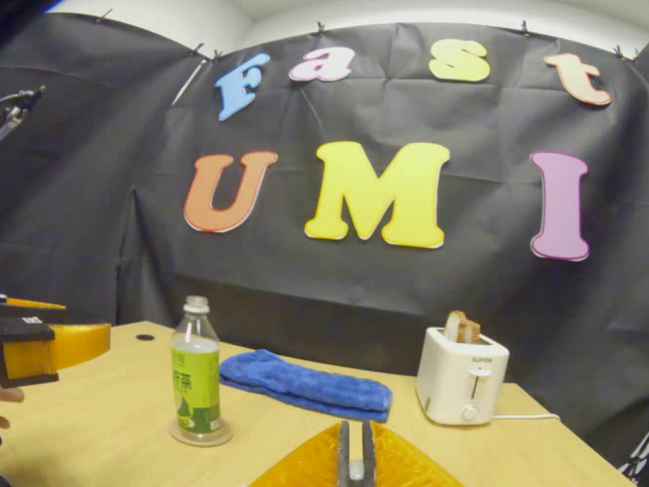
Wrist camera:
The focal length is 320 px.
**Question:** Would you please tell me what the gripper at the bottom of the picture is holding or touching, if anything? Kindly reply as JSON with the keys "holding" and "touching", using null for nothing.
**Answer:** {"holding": null, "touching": null}

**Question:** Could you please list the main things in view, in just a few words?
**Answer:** Bottle, coaster, blue towel, white toaster with bread, table, colourful letters, black backdrop, grippers.

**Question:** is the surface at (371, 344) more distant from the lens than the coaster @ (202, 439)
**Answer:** Yep

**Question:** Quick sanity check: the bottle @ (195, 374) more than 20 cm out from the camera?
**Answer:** Yep

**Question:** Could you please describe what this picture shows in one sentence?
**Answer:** A gripper's orange fingers point towards a light wooden table with a green-labelled bottle, a folded blue cloth and a white toaster holding bread, in front of a black backdrop with colourful letters spelling "Fast UMI".

